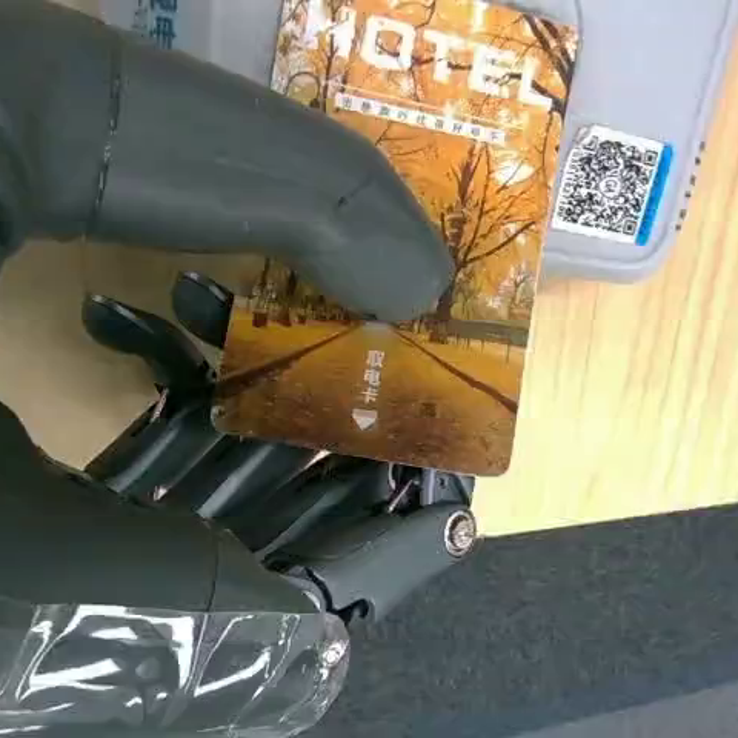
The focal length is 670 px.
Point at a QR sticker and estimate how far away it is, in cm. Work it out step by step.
Pixel: (617, 168)
Edges: (599, 237), (625, 135)
Size in the image = sqrt((625 - 599)^2 + (237 - 135)^2) = 105 px
Actual size: about 2.1 cm
Depth = focal length * actual size / size in the image = 670 * 2.1 / 105 = 13.4 cm
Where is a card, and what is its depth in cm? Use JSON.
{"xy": [440, 76], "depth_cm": 11.3}
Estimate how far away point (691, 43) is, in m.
0.13
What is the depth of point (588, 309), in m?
0.18
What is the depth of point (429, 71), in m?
0.11
